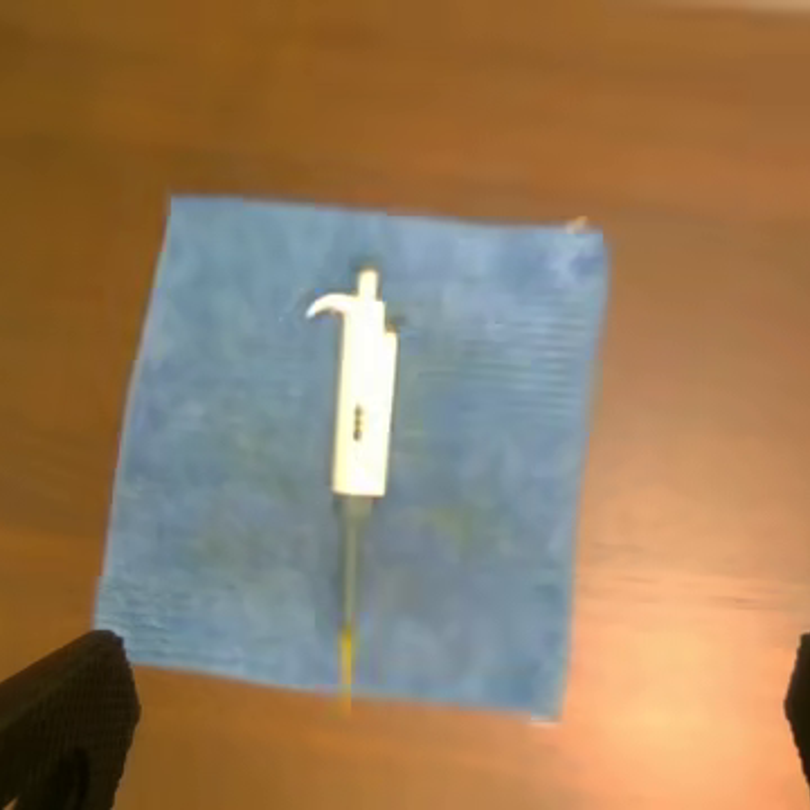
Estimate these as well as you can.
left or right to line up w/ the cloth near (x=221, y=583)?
Left
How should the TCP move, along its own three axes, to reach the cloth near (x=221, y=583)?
Left by 15.5 cm / down by 22.4 cm / forward by 27.2 cm
